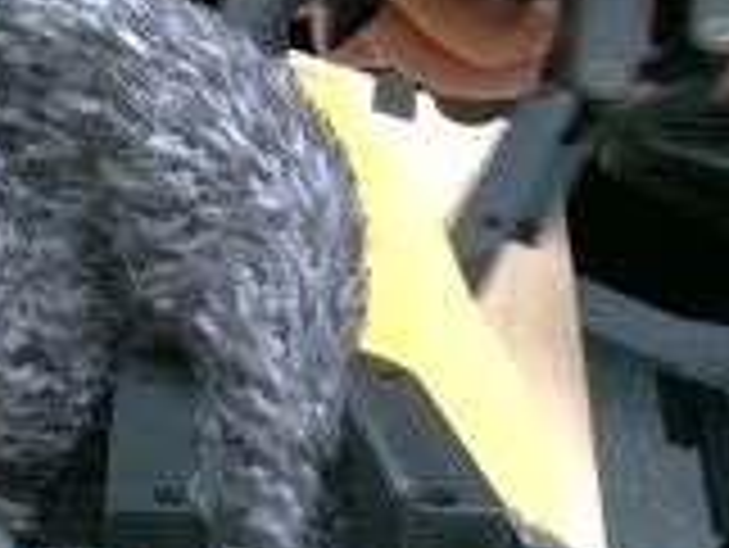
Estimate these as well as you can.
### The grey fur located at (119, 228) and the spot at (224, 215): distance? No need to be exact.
About 10 mm

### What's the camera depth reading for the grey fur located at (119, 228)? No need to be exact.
About 89 mm

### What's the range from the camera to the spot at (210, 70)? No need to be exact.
About 90 mm

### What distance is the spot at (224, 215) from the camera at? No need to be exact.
About 87 mm

